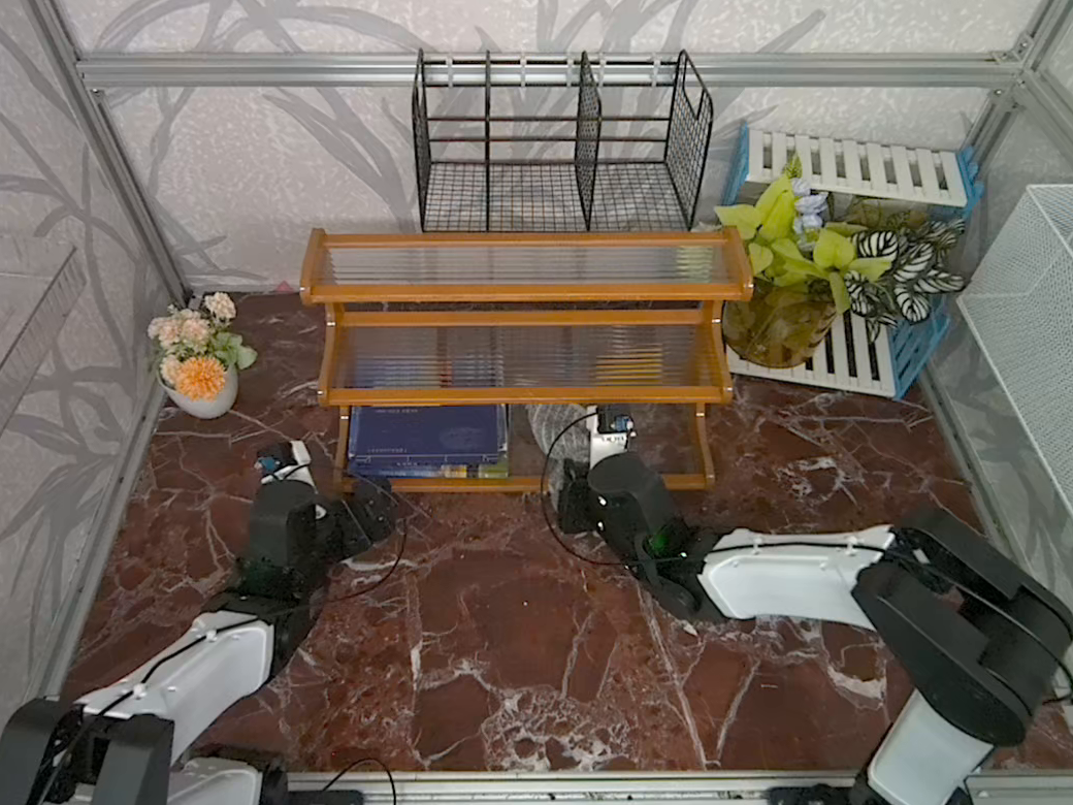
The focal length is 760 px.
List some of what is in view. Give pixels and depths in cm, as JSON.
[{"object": "flower pot with orange flowers", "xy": [199, 362], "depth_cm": 99.3}, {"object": "variegated dark leaf plant", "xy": [914, 245], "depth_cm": 91.3}, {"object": "white slatted crate blue frame", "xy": [855, 179], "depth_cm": 98.7}, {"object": "green potted plant", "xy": [802, 271], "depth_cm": 92.8}, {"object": "black wire rack", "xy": [505, 141], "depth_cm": 106.3}]
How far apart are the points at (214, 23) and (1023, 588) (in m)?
0.996
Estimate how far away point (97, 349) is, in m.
1.058
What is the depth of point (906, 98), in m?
1.021
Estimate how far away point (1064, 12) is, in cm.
89.2
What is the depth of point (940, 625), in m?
0.473
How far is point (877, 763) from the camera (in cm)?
63.7
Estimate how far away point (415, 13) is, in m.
0.932
